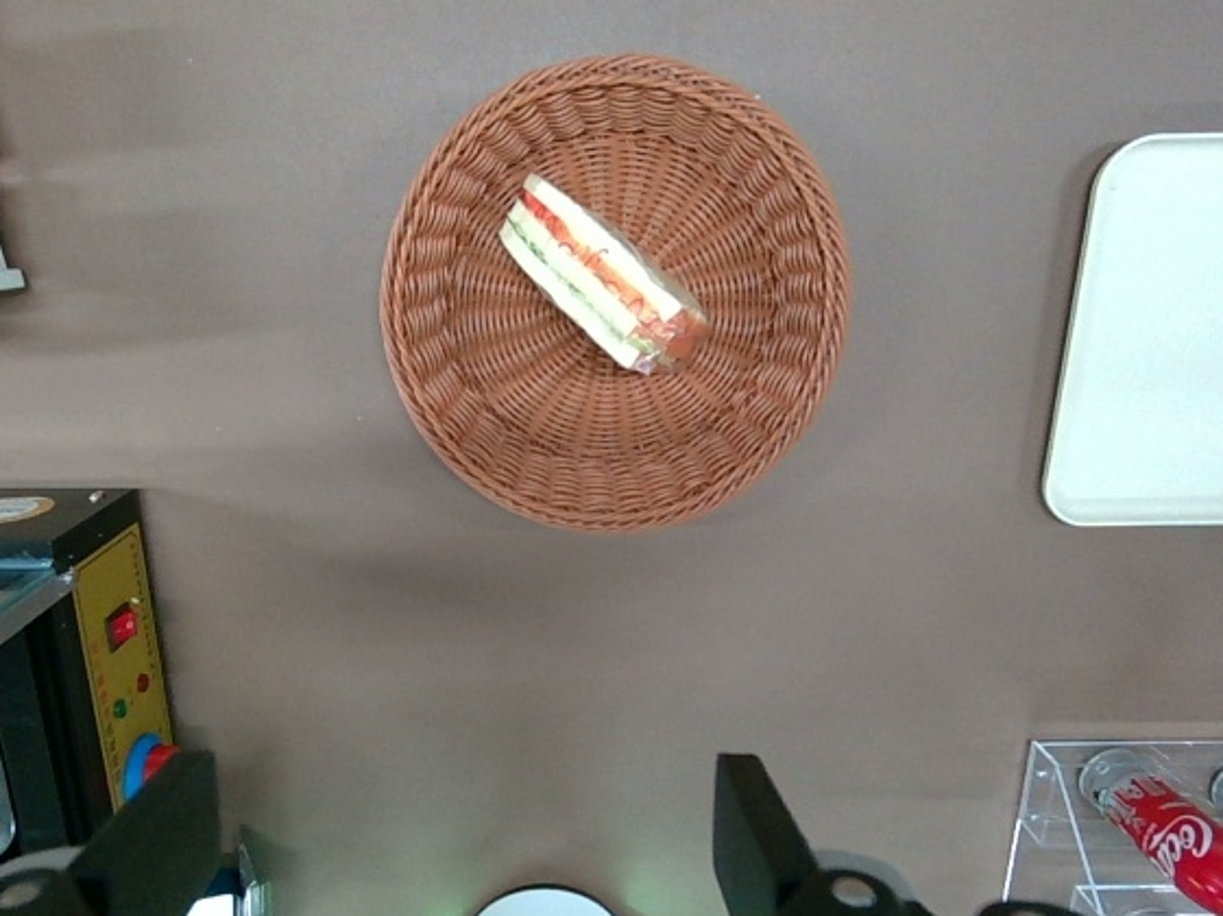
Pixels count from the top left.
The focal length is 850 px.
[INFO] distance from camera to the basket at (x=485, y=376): 58.9cm
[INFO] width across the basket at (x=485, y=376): 29.1cm
